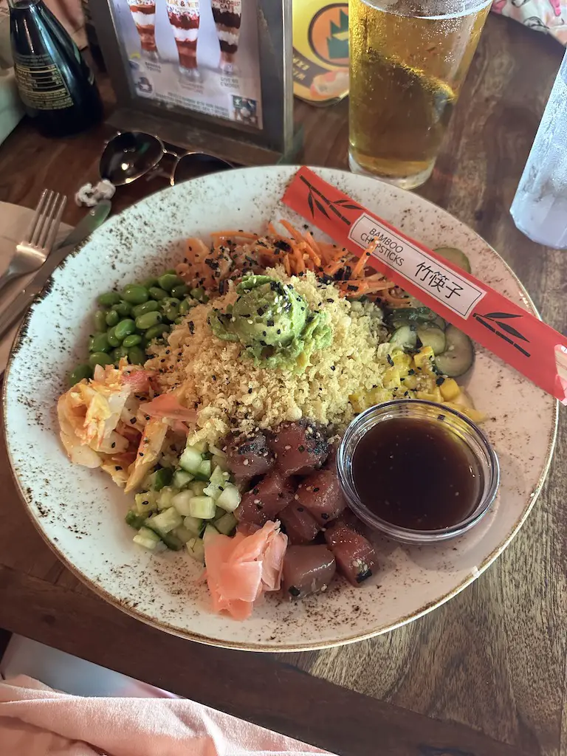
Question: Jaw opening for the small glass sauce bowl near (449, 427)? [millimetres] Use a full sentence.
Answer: The small glass sauce bowl near (449, 427) has a width of 78 mm.

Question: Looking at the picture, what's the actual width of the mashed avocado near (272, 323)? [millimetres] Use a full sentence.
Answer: The span of the mashed avocado near (272, 323) from edge to edge is 58 mm.

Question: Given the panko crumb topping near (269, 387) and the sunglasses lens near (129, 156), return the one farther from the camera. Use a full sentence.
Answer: As for the panko crumb topping near (269, 387) and the sunglasses lens near (129, 156), the farther away is the sunglasses lens.

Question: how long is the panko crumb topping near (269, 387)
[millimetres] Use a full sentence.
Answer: The true length of the panko crumb topping near (269, 387), not its pixel size, is 114 mm.

